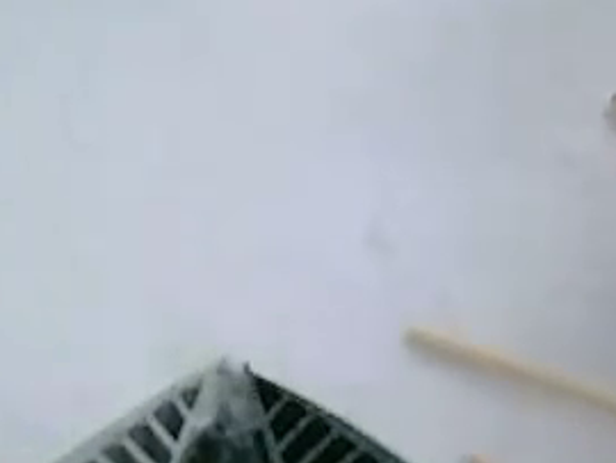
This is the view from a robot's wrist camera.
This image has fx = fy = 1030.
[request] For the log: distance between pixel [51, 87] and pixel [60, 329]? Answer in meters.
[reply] ~0.101 meters
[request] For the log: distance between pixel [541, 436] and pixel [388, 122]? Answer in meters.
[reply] ~0.107 meters
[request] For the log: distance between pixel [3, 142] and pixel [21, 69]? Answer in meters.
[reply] ~0.034 meters
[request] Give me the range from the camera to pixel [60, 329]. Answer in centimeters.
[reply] ~28.0 centimeters
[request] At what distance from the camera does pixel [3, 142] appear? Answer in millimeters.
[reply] ~333 millimeters
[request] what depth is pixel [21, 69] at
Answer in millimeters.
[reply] ~354 millimeters
